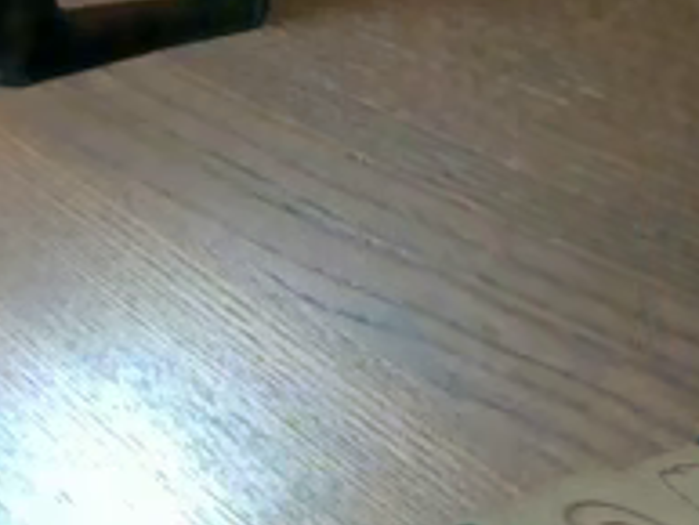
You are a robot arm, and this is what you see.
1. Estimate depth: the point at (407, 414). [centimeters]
25.0
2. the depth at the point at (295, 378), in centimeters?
26.7
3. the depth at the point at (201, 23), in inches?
10.0
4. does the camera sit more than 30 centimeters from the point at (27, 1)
No.
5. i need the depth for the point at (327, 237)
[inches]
10.3
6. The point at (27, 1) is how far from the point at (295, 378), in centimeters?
11.7
